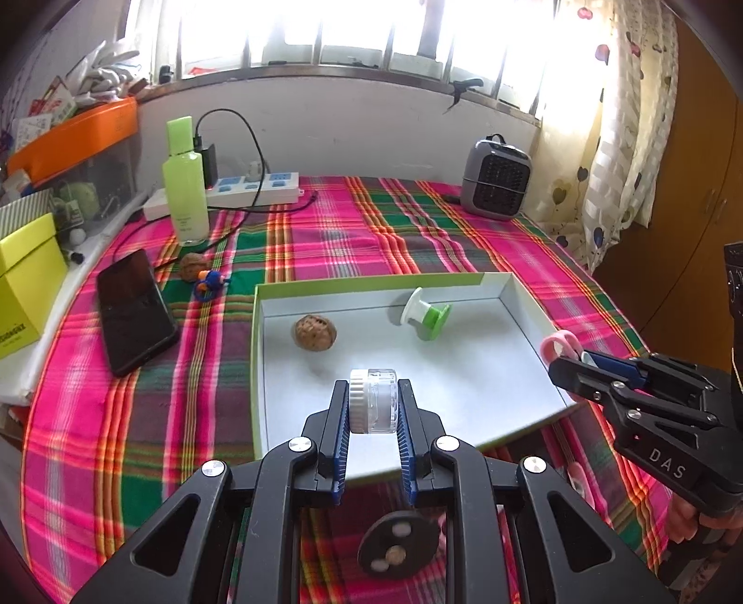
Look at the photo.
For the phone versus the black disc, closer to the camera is the black disc.
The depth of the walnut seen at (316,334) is eight inches.
